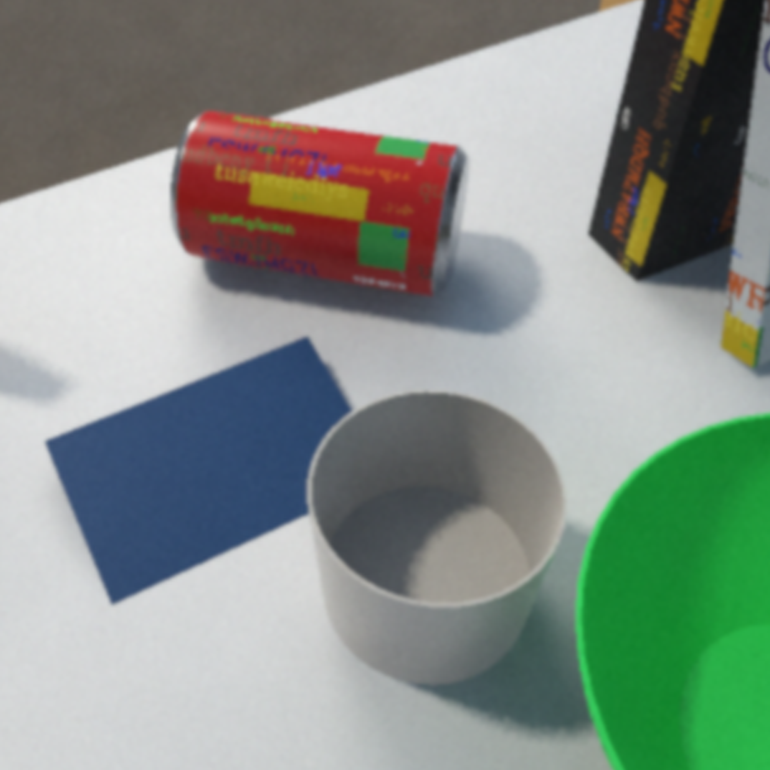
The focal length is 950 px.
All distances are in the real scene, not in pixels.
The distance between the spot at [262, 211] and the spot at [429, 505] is 141 mm.
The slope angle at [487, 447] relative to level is 87°.
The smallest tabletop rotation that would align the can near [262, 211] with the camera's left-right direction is 12°.
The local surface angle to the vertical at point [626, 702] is 38°.
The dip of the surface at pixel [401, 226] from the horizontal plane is 58°.
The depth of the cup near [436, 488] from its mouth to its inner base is 52 mm.
